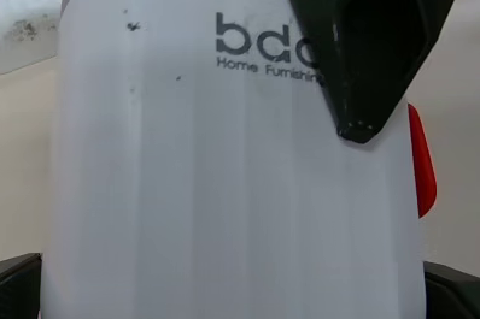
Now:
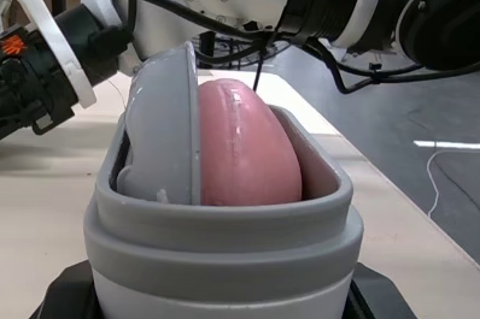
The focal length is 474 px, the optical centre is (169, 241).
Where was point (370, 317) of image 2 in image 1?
on the gripper
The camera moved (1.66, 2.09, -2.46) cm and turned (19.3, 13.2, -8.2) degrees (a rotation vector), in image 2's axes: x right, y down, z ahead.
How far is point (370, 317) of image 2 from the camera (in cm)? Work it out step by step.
In image 1: it moves with the camera, so can't triangulate
Depth ~ 7.0 cm
